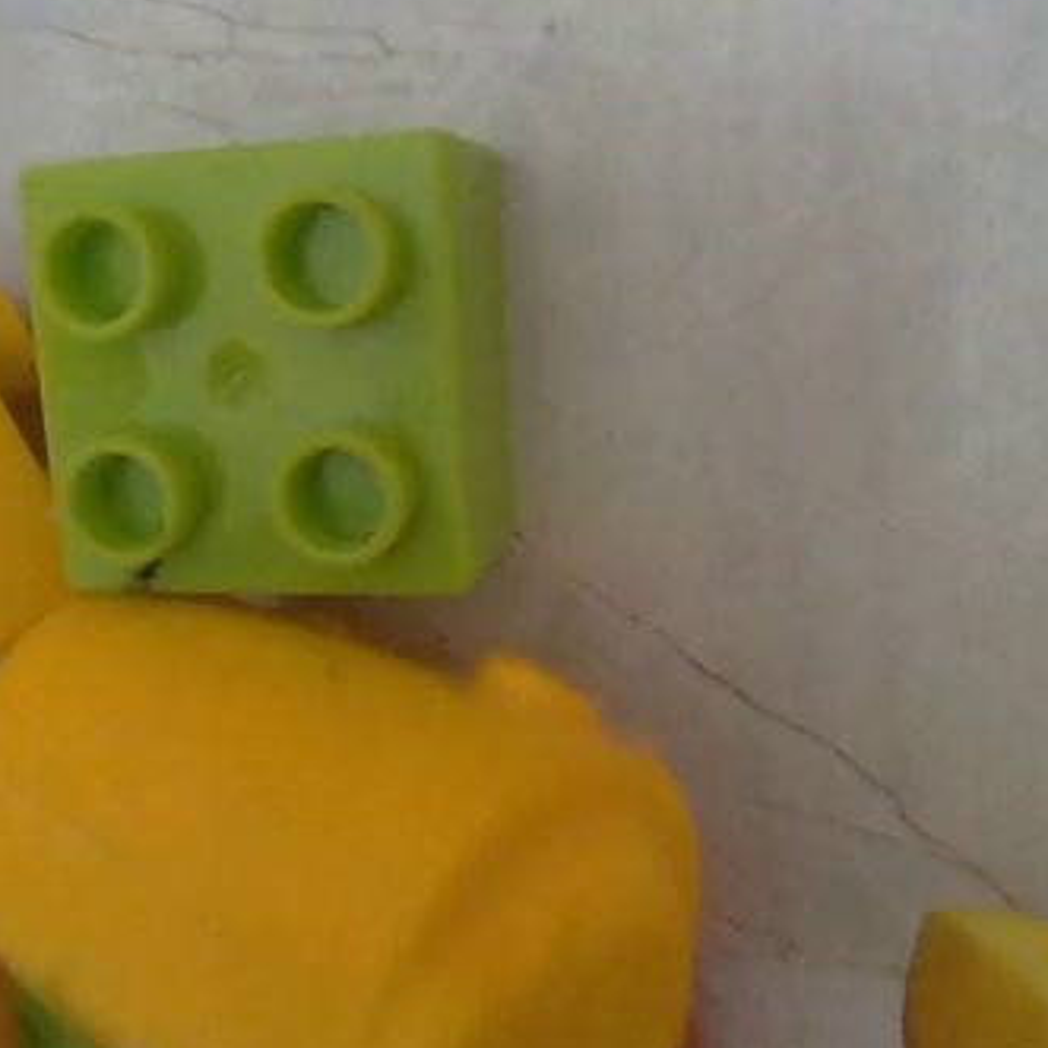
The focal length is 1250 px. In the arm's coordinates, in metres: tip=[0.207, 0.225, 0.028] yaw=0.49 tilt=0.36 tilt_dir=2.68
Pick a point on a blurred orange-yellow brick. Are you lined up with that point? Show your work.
Blurred orange-yellow brick: pixel (340, 919)
Going straight down, the gripper lands at: (454, 980)
Error right in the image ≈ -0.003 m
Error up in the image ≈ 0.015 m
Image right, in the arm's axes = (cos(yaw), sin(yaw)) = (cos(0.49), sin(0.49)) = (0.882, 0.471)
Image up, in the arm's axes = (-sin(yaw), cos(yaw)) = (-0.471, 0.882)
Move = error right × image right + error up × image up = -0.003 × (0.882, 0.471) + 0.015 × (-0.471, 0.882) = (-0.010, 0.012) m
New position = tip + move = (0.207, 0.225) + (-0.010, 0.012) = (0.197, 0.237) m
Distance to move = √((-0.010)² + 0.012²) = 0.016 m
Lined up (within 0.02 m)? 0.016 < 0.02, so yes
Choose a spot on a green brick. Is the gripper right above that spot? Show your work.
Green brick: pixel (267, 365)
Going straight down, the gripper lands at: (454, 980)
Error right in the image ≈ -0.013 m
Error up in the image ≈ 0.046 m
Image right, in the arm's axes = (cos(yaw), sin(yaw)) = (cos(0.49), sin(0.49)) = (0.882, 0.471)
Image up, in the arm's axes = (-sin(yaw), cos(yaw)) = (-0.471, 0.882)
Move = error right × image right + error up × image up = -0.013 × (0.882, 0.471) + 0.046 × (-0.471, 0.882) = (-0.033, 0.034) m
New position = tip + move = (0.207, 0.225) + (-0.033, 0.034) = (0.174, 0.259) m
Distance to move = √((-0.033)² + 0.034²) = 0.047 m
Lined up (within 0.02 m)? 0.047 ≥ 0.02, so no
